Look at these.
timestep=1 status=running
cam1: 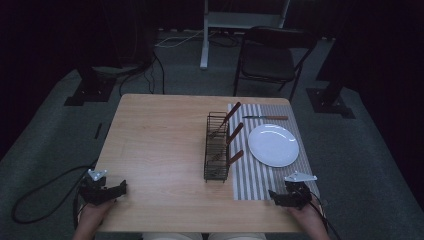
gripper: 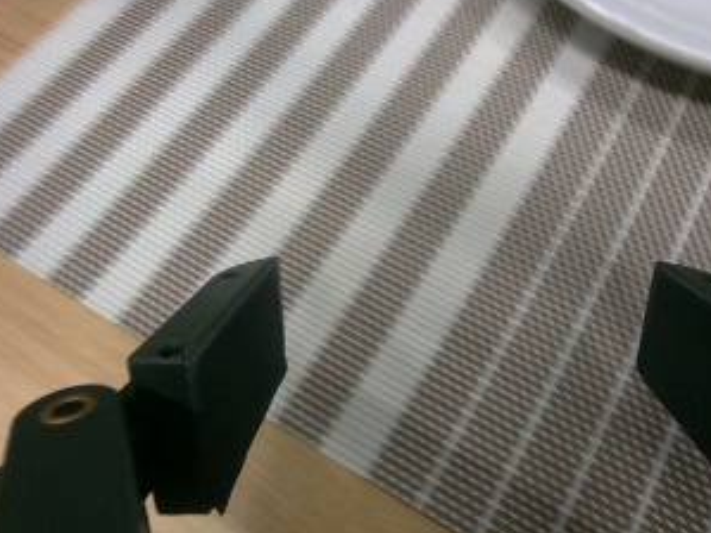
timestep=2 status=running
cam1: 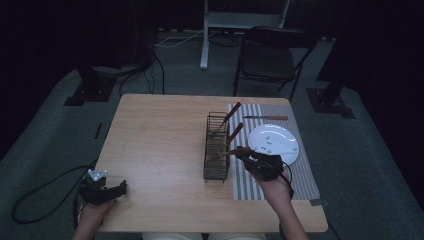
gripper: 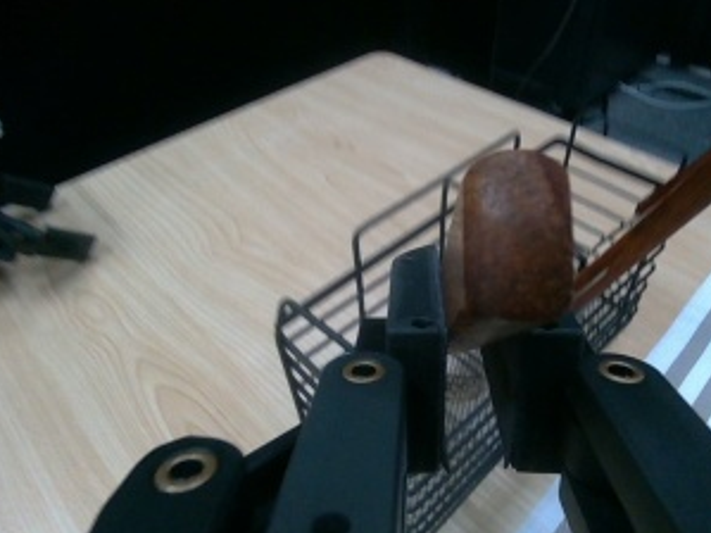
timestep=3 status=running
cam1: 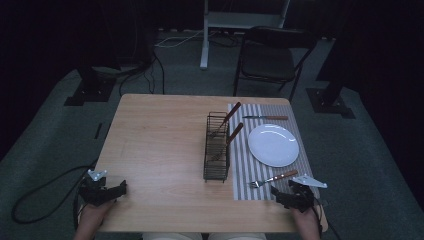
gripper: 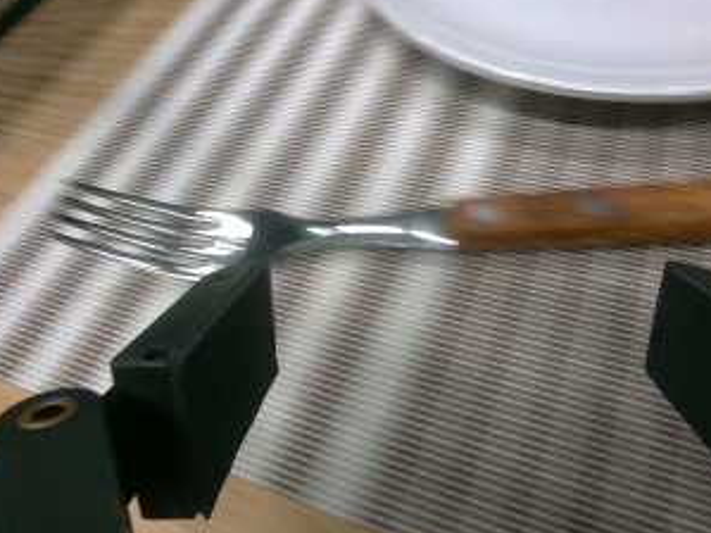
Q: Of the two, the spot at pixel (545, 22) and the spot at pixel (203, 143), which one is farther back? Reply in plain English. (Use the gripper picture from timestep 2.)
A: Of the spot at pixel (545, 22) and the spot at pixel (203, 143), the one with the larger depth is the spot at pixel (545, 22).
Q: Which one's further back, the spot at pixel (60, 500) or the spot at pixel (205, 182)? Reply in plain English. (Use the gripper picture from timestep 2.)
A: Checking the spot at pixel (60, 500) against the spot at pixel (205, 182), the farther from the camera turns out to be the spot at pixel (205, 182).
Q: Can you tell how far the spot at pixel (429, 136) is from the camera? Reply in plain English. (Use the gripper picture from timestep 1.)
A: The camera sees the spot at pixel (429, 136) at a depth of 5.2 inches.
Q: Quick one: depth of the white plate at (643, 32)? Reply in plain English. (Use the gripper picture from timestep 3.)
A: Seen from the camera, the white plate at (643, 32) lies at a depth of 6.1 inches.
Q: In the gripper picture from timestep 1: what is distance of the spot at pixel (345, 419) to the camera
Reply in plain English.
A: The estimated depth of the spot at pixel (345, 419) from the camera is 4.2 inches.
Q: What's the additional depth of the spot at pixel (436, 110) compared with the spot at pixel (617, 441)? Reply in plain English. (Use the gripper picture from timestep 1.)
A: Taking the spot at pixel (617, 441) as the reference, the spot at pixel (436, 110) is farther away by 1.5 inches.
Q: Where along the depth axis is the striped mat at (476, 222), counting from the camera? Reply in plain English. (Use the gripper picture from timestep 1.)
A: The distance between the lens and the striped mat at (476, 222) is 4.8 inches.
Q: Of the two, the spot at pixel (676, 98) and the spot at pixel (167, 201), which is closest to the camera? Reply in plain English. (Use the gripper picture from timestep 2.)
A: Of the spot at pixel (676, 98) and the spot at pixel (167, 201), the lower depth value goes to the spot at pixel (167, 201).
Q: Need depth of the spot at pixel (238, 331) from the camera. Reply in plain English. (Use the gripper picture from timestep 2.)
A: The range from the camera to the spot at pixel (238, 331) is 14.8 inches.
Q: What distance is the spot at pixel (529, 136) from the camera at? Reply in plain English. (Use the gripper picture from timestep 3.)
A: The camera depth at the spot at pixel (529, 136) is 5.9 inches.
